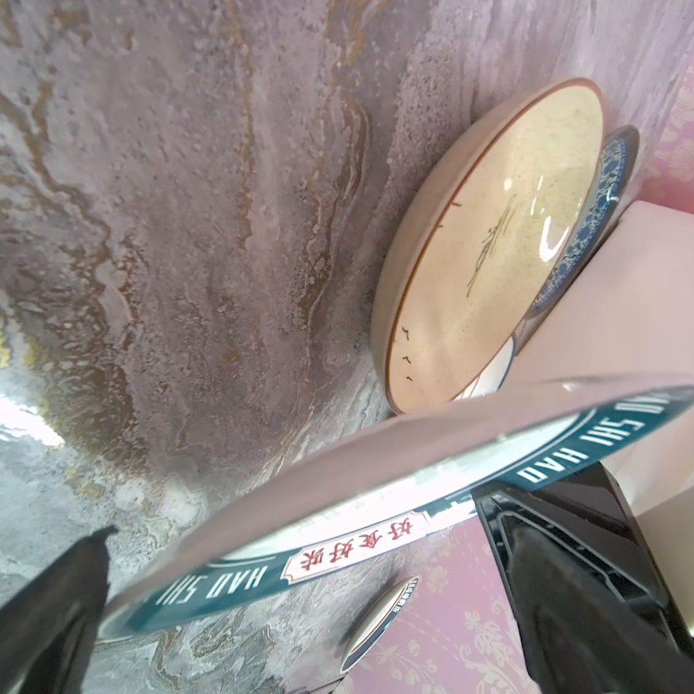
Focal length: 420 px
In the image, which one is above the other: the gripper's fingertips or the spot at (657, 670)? The gripper's fingertips.
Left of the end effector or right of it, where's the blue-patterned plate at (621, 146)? Right.
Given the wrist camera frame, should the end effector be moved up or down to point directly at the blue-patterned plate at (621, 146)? Up.
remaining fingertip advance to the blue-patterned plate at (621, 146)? 27.8 centimeters.
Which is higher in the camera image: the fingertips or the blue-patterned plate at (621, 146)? The blue-patterned plate at (621, 146).
